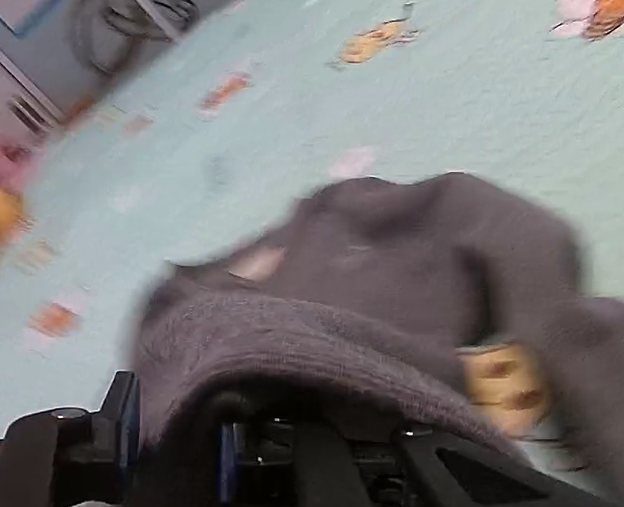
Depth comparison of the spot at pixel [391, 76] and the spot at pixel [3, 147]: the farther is the spot at pixel [3, 147].
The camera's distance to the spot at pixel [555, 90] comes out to nineteen inches.
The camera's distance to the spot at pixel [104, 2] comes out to eighty-nine inches.
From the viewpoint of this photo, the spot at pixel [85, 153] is fifty-four inches away.
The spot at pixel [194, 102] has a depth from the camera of forty-three inches.
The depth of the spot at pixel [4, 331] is thirty-six inches.
